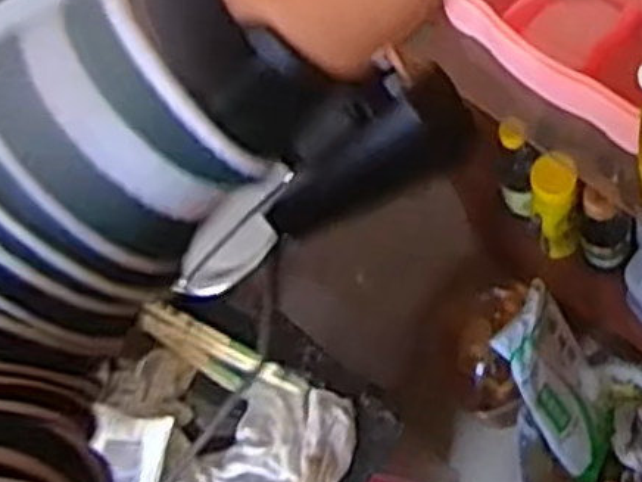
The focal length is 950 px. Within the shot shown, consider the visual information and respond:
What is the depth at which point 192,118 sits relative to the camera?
10.76 inches

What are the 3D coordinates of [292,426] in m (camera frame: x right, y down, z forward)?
(-0.012, 0.128, 0.726)

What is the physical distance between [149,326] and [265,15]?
52.5 centimetres

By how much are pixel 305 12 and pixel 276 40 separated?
11 mm

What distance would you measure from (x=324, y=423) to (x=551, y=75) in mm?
301

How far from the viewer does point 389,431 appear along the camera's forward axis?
0.730 metres

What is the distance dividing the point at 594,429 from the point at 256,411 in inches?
21.56

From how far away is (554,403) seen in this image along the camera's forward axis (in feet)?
3.567

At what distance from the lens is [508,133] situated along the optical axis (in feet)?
3.296

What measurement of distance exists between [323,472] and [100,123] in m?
0.476

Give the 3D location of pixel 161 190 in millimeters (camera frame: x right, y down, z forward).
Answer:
(-41, -15, 286)

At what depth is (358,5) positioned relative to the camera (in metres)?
0.257

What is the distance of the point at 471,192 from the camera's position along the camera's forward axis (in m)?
1.224

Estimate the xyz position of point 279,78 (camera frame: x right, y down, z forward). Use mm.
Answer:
(-10, -45, 269)

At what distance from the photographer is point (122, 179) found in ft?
0.927

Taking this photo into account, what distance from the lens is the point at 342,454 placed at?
71.8 centimetres

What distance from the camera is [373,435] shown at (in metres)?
0.726

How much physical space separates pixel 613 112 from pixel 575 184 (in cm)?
29.0
